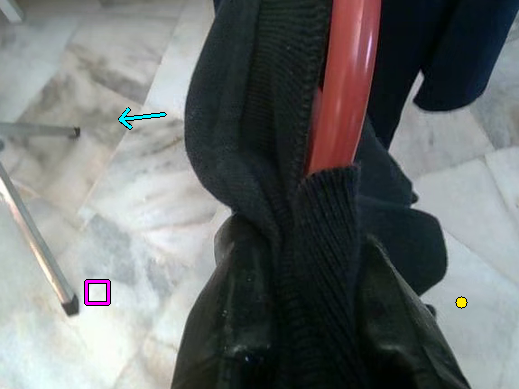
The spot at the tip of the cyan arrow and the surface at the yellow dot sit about 91.9 cm from each other.
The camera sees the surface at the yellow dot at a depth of 73.6 cm.
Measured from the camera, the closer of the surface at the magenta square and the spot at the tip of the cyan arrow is the surface at the magenta square.
